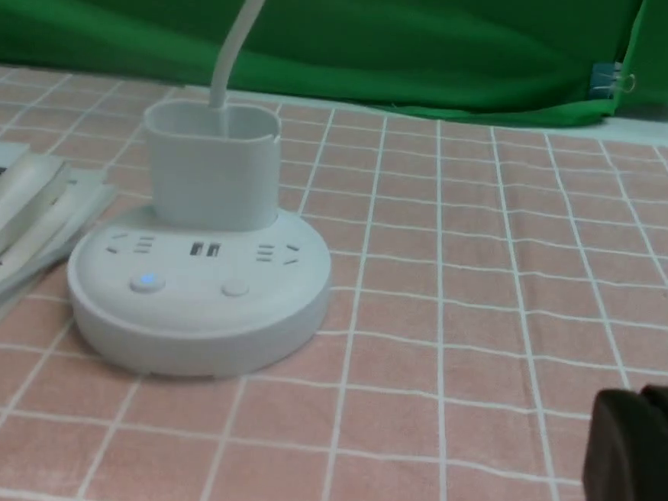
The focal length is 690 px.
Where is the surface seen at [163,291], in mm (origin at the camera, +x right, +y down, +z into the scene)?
(-82, 20, 345)

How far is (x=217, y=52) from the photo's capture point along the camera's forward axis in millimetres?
661

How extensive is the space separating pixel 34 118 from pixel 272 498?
42.2cm

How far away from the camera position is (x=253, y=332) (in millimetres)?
333

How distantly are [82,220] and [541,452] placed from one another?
30.5cm

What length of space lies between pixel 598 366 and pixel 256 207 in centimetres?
20.7

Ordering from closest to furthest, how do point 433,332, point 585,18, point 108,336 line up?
point 108,336 → point 433,332 → point 585,18

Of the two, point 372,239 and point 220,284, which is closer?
point 220,284

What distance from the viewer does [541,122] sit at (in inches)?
25.22

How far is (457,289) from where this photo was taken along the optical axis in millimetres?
415

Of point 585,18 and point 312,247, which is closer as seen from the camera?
point 312,247

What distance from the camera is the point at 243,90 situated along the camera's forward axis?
667 millimetres

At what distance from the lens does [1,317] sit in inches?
14.51

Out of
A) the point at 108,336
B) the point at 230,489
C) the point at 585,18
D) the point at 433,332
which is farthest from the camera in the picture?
the point at 585,18

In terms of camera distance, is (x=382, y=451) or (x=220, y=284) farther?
(x=220, y=284)

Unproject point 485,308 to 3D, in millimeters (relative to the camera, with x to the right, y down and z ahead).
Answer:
(89, 34, 400)

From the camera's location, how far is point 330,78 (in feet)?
2.156

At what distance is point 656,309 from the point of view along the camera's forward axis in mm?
410

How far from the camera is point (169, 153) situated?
0.372m

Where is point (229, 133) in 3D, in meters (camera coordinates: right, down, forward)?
(-0.058, -0.065, 0.391)

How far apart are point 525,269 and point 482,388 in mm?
119

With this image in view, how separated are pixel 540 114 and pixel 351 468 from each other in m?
0.447

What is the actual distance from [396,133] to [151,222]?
0.274m
